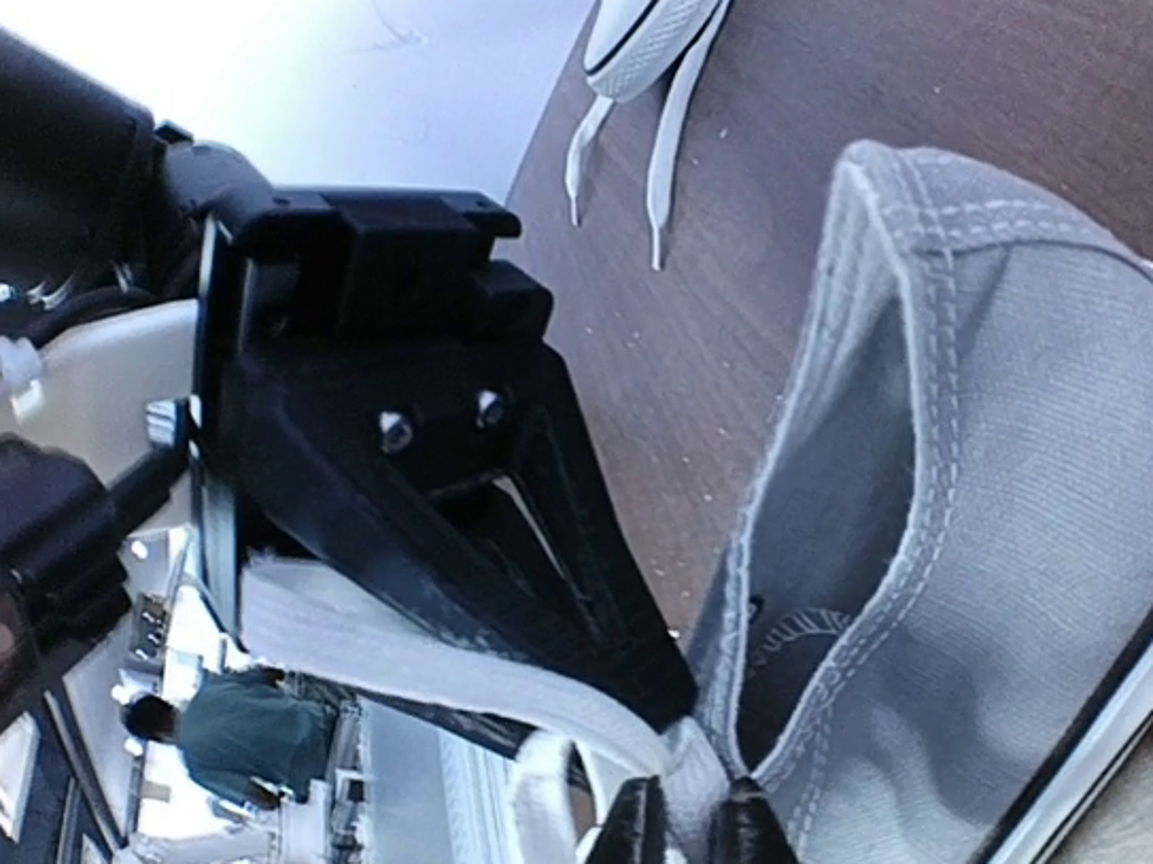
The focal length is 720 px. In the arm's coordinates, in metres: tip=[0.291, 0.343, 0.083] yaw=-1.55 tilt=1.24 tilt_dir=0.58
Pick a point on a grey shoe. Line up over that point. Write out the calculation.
Grey shoe: at (990, 548)
Where the gripper would land: (850, 797)
Offset right in the image ≈ 0.038 m
Offset up in the image ≈ 0.031 m
Image right, in the arm's axes = (cos(yaw), sin(yaw)) = (cos(-1.55), sin(-1.55)) = (0.021, -1.000)
Image up, in the arm's axes = (-sin(yaw), cos(yaw)) = (1.000, 0.021)
Move = offset right * image right + offset up * image up = 0.038 * (0.021, -1.000) + 0.031 * (1.000, 0.021) = (0.032, -0.037) m
Target = tip + move = (0.291, 0.343) + (0.032, -0.037) = (0.323, 0.306) m
Distance to move = sqrt(0.032^2 + (-0.037)^2) = 0.049 m
Lined up before moving (within 0.02 m)? 0.049 >= 0.02, so no
